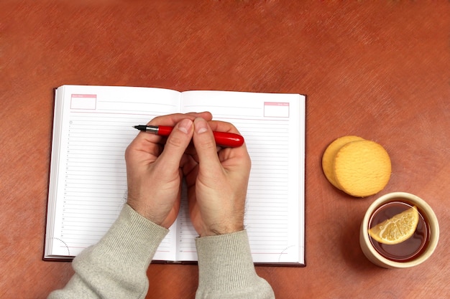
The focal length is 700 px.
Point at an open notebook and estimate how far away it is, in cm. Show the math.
Pixel: (106, 180)
Edges: (52, 163), (302, 171)
Size in the image = √((302 − 52)² + (171 − 163)²) = 250 px
Actual size ≈ 29.3 cm
Depth = focal length × actual size / size in the image = 700 × 29.3 / 250 = 82.0 cm
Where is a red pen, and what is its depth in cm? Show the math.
Pixel: (218, 135)
Edges: (134, 126), (242, 140)
Size in the image = √((242 − 134)² + (140 − 126)²) = 109 px
Actual size ≈ 12.1 cm
Depth = focal length × actual size / size in the image = 700 × 12.1 / 109 = 77.7 cm
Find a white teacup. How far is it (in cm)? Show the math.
Pixel: (430, 231)
Edges: (363, 252), (433, 213)
Size in the image = √((433 − 363)² + (252 − 213)²) = 80 px
Actual size ≈ 8.7 cm
Depth = focal length × actual size / size in the image = 700 × 8.7 / 80 = 76.1 cm
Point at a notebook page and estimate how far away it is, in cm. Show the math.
Pixel: (96, 161)
Edges: (67, 254), (118, 87)
Size in the image = √((118 − 67)² + (254 − 87)²) = 175 px
Actual size ≈ 20.5 cm
Depth = focal length × actual size / size in the image = 700 × 20.5 / 175 = 82.0 cm
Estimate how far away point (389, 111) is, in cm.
83.7
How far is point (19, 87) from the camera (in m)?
0.829
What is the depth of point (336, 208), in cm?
82.3
